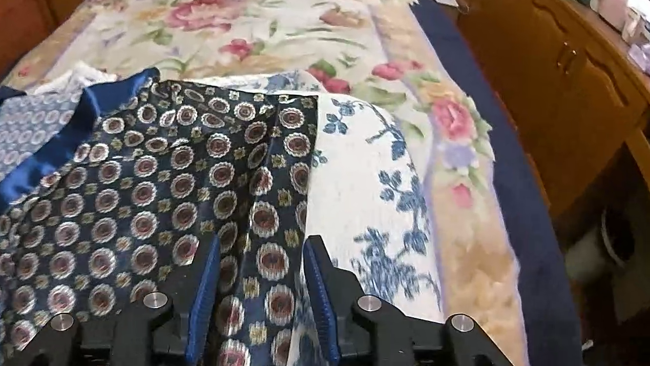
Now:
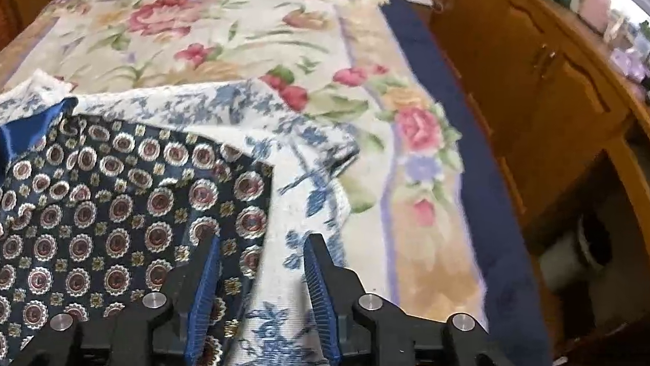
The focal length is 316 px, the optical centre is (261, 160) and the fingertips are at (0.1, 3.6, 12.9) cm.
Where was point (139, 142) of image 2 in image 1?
[234, 105]
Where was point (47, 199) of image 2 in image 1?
[143, 152]
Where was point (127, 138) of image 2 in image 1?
[222, 102]
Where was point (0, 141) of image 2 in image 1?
[84, 101]
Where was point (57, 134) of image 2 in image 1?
[149, 95]
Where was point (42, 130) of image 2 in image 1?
[131, 93]
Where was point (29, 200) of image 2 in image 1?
[121, 152]
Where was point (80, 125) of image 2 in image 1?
[173, 89]
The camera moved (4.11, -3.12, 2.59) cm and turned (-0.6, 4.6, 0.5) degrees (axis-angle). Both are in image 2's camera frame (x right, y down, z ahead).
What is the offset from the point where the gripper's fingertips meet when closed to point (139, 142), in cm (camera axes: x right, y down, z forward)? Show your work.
Same point in image 1: (234, 105)
Lens distortion: too large to triangulate
Depth ≈ 18.9 cm
Right of the camera ≈ -7.8 cm
Down from the camera ≈ -1.1 cm
Offset = (right, down, depth) - fingertips = (-7.8, -1.1, 18.9) - (0.1, 3.6, 12.9) = (-7.9, -4.7, 6.0) cm
Would closing now pinch that exact spot? no
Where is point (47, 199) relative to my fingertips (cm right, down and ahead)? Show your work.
Same point in image 1: (143, 152)
Lens distortion: too large to triangulate
Depth ≈ 15.6 cm
Right of the camera ≈ -12.8 cm
Down from the camera ≈ 2.4 cm
Offset = (right, down, depth) - fingertips = (-12.8, 2.4, 15.6) - (0.1, 3.6, 12.9) = (-12.9, -1.2, 2.7) cm
Would closing now pinch that exact spot? no
